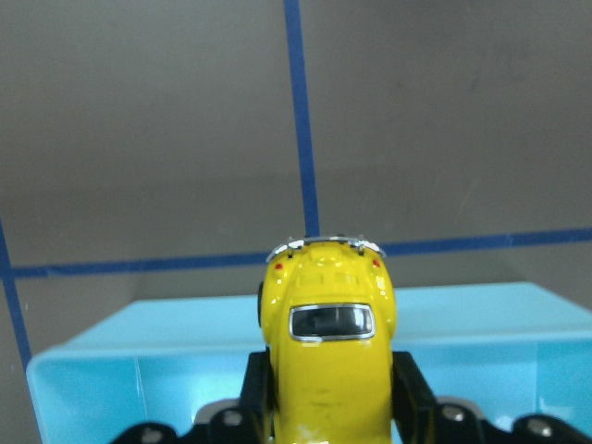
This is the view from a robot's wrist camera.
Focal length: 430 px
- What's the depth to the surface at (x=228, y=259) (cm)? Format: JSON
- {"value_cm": 31.6}
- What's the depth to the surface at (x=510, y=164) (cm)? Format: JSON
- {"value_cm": 28.8}
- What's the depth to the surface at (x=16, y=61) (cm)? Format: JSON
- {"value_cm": 30.0}
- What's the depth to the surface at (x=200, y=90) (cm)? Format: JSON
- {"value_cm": 29.5}
